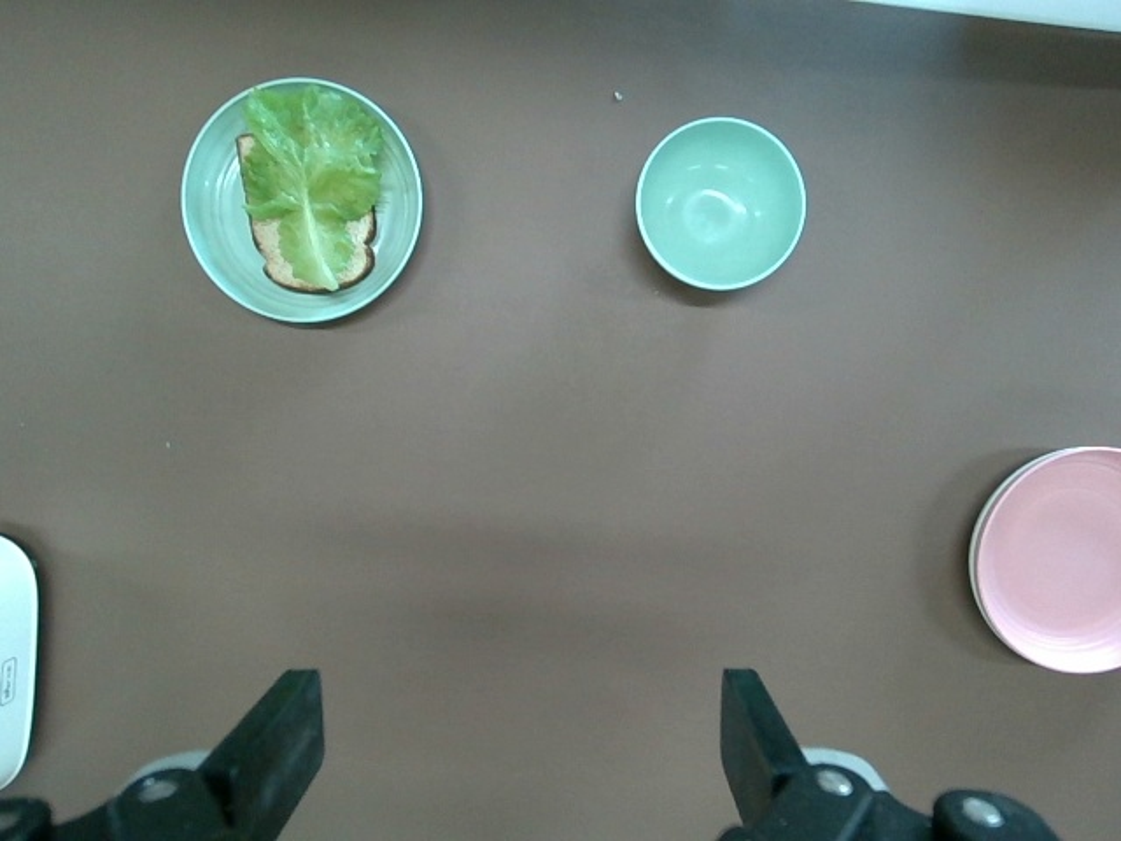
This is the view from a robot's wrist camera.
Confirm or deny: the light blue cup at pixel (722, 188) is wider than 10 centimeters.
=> Yes.
